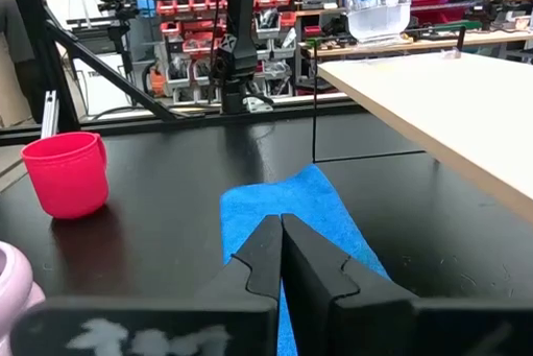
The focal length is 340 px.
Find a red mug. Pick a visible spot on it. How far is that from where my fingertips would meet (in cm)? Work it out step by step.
Where the fingertips would meet: pixel (278, 227), depth ≈ 10.9 cm
Red mug: pixel (64, 158), depth ≈ 38.2 cm
Forward = object depth − fingertip depth = 38.2 − 10.9 = 27.3 cm
Right of the fingertips ≈ -21.7 cm
Down from the fingertips ≈ -3.2 cm
Straight-line distance = √(forward² + right² + down²) = √(27.3² + (-21.7)² + (-3.2)²) = 35.0 cm
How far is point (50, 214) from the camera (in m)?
0.417
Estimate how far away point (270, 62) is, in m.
2.224
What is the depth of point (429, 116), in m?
0.235
